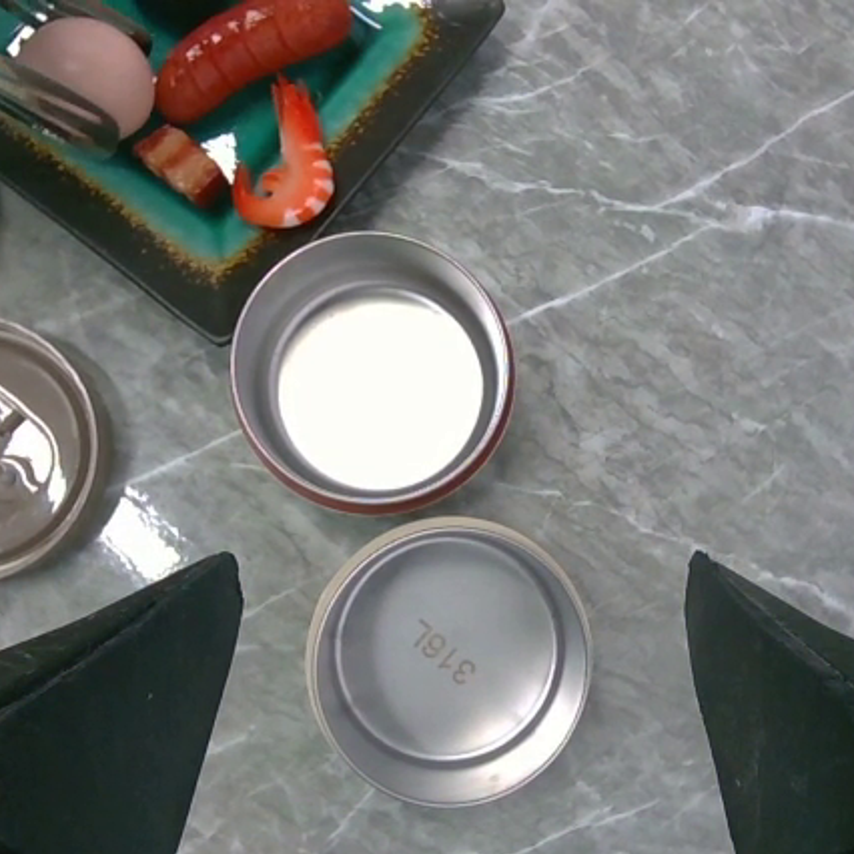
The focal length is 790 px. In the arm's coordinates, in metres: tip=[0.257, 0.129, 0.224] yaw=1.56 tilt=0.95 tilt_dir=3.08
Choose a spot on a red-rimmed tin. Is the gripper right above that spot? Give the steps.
Red-rimmed tin: pixel (371, 381)
Going straight down, the gripper lands at: (443, 553)
Error right in the image ≈ -0.034 m
Error up in the image ≈ 0.077 m
Image right, in the arm's axes = (cos(yaw), sin(yaw)) = (cos(1.56), sin(1.56)) = (0.011, 1.000)
Image up, in the arm's axes = (-sin(yaw), cos(yaw)) = (-1.000, 0.011)
Move = error right × image right + error up × image up = -0.034 × (0.011, 1.000) + 0.077 × (-1.000, 0.011) = (-0.077, -0.033) m
New position = tip + move = (0.257, 0.129) + (-0.077, -0.033) = (0.180, 0.096) m
Distance to move = √((-0.077)² + (-0.033)²) = 0.084 m
Lined up (within 0.02 m)? 0.084 ≥ 0.02, so no
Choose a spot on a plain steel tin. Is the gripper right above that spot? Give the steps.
Plain steel tin: pixel (452, 662)
Going straight down, the gripper lands at: (443, 553)
Error right in the image ≈ 0.004 m
Error up in the image ≈ -0.049 m
Image right, in the arm's axes = (cos(yaw), sin(yaw)) = (cos(1.56), sin(1.56)) = (0.011, 1.000)
Image up, in the arm's axes = (-sin(yaw), cos(yaw)) = (-1.000, 0.011)
Move = error right × image right + error up × image up = 0.004 × (0.011, 1.000) + (-0.049) × (-1.000, 0.011) = (0.049, 0.003) m
New position = tip + move = (0.257, 0.129) + (0.049, 0.003) = (0.306, 0.132) m
Distance to move = √(0.049² + 0.003²) = 0.049 m
Lined up (within 0.02 m)? 0.049 ≥ 0.02, so no
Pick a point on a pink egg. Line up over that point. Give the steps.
Pink egg: pixel (91, 71)
Going straight down, the gripper lands at: (443, 553)
Error right in the image ≈ -0.148 m
Error up in the image ≈ 0.197 m
Image right, in the arm's axes = (cos(yaw), sin(yaw)) = (cos(1.56), sin(1.56)) = (0.011, 1.000)
Image up, in the arm's axes = (-sin(yaw), cos(yaw)) = (-1.000, 0.011)
Move = error right × image right + error up × image up = -0.148 × (0.011, 1.000) + 0.197 × (-1.000, 0.011) = (-0.199, -0.146) m
New position = tip + move = (0.257, 0.129) + (-0.199, -0.146) = (0.058, -0.017) m
Distance to move = √((-0.199)² + (-0.146)²) = 0.247 m
Already lined up (within 0.02 m)? 0.247 ≥ 0.02, so no
